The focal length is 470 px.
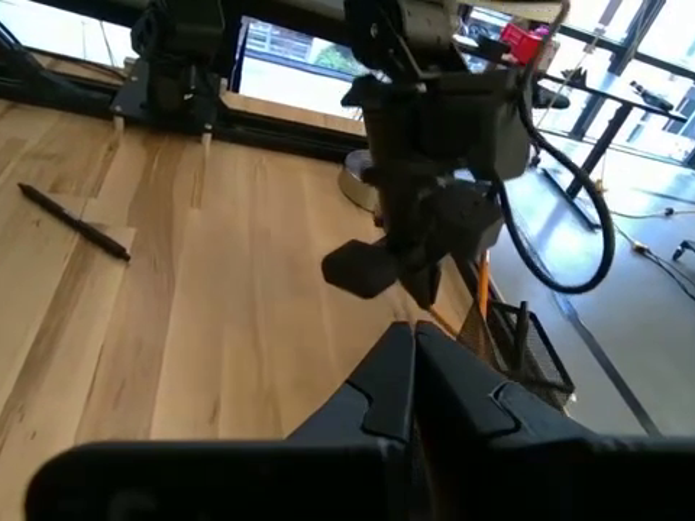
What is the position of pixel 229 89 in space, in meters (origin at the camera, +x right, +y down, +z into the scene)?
(-0.234, -0.343, 0.959)

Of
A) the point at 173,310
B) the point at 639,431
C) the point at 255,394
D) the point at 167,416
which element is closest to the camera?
the point at 167,416

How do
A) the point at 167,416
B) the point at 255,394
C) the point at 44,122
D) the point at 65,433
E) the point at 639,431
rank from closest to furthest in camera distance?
1. the point at 65,433
2. the point at 167,416
3. the point at 255,394
4. the point at 44,122
5. the point at 639,431

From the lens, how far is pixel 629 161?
4132mm

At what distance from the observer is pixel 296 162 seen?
66.4cm

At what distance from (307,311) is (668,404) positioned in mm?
1934

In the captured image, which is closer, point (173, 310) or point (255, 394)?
point (255, 394)

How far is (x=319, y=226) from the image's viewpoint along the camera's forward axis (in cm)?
55.9

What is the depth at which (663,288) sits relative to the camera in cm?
251.3

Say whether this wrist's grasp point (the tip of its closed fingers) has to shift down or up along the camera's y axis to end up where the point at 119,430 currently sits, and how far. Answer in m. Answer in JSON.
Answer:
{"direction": "down", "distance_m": 0.091}

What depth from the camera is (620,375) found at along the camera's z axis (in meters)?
1.833

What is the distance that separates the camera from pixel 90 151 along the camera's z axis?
1.794 feet

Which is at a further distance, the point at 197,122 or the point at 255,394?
the point at 197,122

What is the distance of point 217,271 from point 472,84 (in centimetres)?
27.9

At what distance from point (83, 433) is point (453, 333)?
328 mm

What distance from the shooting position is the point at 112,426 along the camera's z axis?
0.314 metres

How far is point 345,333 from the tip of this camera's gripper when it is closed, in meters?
0.333

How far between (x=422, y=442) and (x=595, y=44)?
14.084 feet

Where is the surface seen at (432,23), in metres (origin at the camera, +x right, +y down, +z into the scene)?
(0.066, -0.182, 0.360)

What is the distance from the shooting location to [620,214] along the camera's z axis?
3101 mm

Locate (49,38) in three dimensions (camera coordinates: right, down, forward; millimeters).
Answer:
(-455, -341, 747)

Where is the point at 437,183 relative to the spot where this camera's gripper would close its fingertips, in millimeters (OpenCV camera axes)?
(52, -77, 244)

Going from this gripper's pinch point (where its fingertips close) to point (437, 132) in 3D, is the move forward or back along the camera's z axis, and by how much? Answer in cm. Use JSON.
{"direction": "forward", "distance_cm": 22.5}

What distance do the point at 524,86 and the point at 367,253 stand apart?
169 mm

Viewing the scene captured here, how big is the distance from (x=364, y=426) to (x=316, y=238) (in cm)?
48.2

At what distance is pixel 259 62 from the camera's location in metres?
3.324

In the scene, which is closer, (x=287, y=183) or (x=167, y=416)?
(x=167, y=416)
